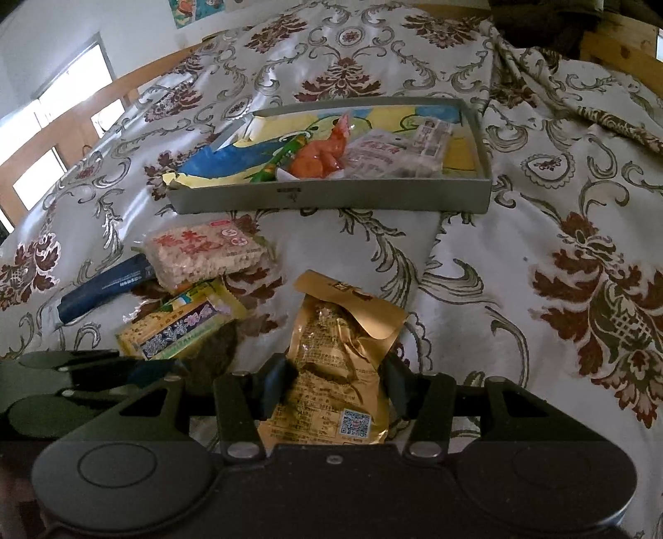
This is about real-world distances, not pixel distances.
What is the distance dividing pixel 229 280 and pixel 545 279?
0.267 m

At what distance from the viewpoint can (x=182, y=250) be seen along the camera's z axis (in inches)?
9.25

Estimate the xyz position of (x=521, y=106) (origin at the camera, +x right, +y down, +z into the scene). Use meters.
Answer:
(0.287, -0.276, 0.355)

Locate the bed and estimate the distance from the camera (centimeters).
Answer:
(538, 231), 22.1 centimeters

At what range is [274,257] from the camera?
0.919 ft

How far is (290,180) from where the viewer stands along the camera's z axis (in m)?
0.277

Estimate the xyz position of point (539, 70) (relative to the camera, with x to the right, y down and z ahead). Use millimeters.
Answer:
(374, -395, 370)

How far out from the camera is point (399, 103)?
16.32 inches

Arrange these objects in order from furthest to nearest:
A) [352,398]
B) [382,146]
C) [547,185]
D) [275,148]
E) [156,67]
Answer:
[156,67], [275,148], [382,146], [547,185], [352,398]

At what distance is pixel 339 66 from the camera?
524 millimetres

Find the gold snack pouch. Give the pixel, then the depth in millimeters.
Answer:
(338, 356), 139 millimeters

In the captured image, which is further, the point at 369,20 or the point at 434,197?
the point at 369,20

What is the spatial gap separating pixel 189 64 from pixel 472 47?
2.544 ft

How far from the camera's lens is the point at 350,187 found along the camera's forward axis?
27.1cm

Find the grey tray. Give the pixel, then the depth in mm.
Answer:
[331, 194], 281 mm

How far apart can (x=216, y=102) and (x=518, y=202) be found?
60.0cm

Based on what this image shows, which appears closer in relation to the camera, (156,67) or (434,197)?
(434,197)

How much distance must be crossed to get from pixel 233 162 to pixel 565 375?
460 mm

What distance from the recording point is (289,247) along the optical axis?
0.933 feet

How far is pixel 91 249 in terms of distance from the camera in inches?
12.21
